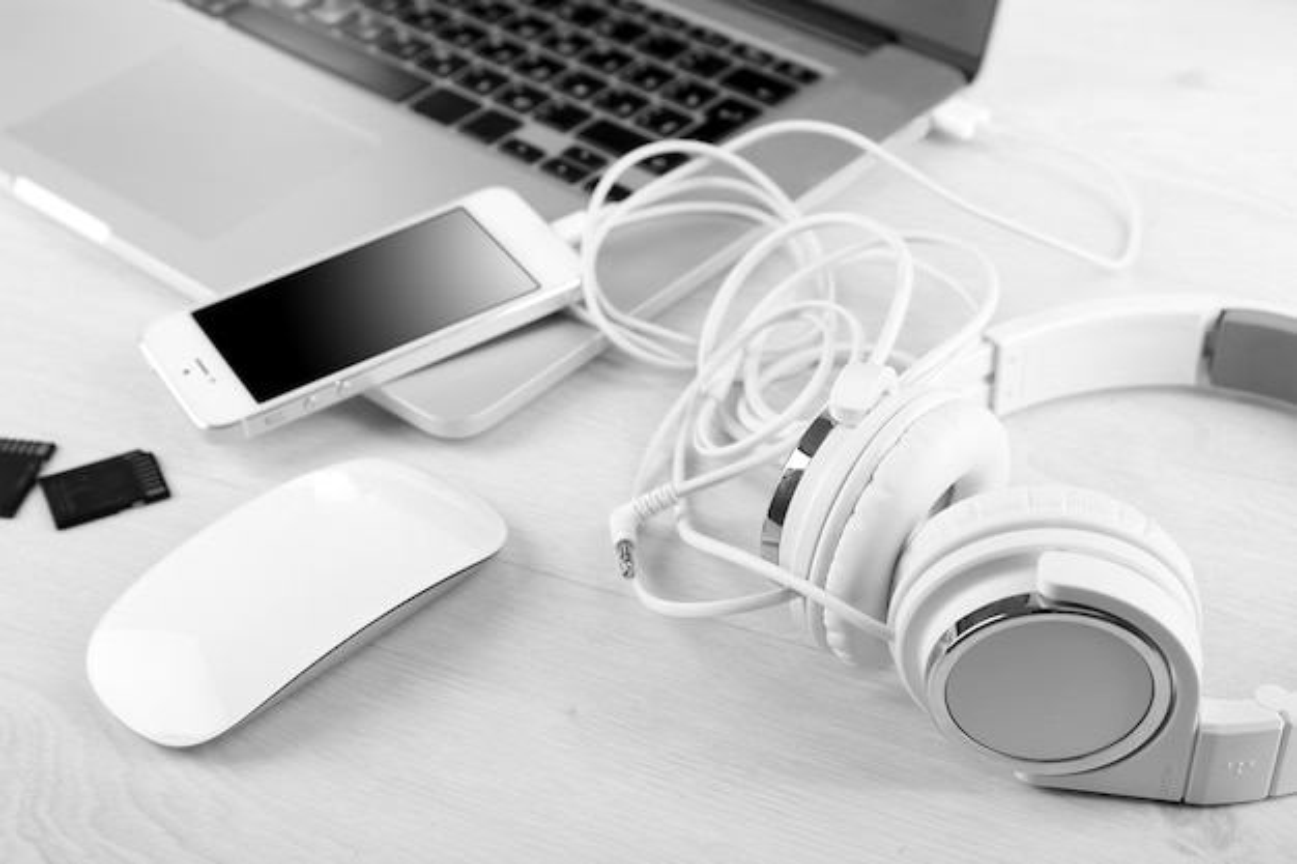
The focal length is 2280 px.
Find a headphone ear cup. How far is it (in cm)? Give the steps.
Position in the image: (1041, 641)
Endpoints: (900, 583), (1169, 674)
Apparent size = √((1169 - 900)² + (674 - 583)²) = 284 px
Actual size ≈ 6.4 cm
Depth = focal length · actual size / apparent size = 2280 · 6.4 / 284 = 51.4 cm
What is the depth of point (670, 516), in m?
0.631
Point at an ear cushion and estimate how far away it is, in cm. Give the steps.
Position in the image: (1045, 514)
Endpoints: (920, 531), (1186, 556)
Apparent size = √((1186 - 920)² + (556 - 531)²) = 267 px
Actual size ≈ 6.0 cm
Depth = focal length · actual size / apparent size = 2280 · 6.0 / 267 = 51.2 cm
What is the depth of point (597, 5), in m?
0.806
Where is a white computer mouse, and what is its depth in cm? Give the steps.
Position in the image: (282, 595)
Endpoints: (100, 695), (469, 496)
Apparent size = √((469 - 100)² + (695 - 496)²) = 419 px
Actual size ≈ 10.8 cm
Depth = focal length · actual size / apparent size = 2280 · 10.8 / 419 = 58.8 cm
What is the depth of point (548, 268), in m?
0.674
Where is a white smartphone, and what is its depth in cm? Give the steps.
Position in the image: (361, 313)
Endpoints: (166, 384), (560, 243)
Apparent size = √((560 - 166)² + (384 - 243)²) = 418 px
Actual size ≈ 12.0 cm
Depth = focal length · actual size / apparent size = 2280 · 12.0 / 418 = 65.5 cm
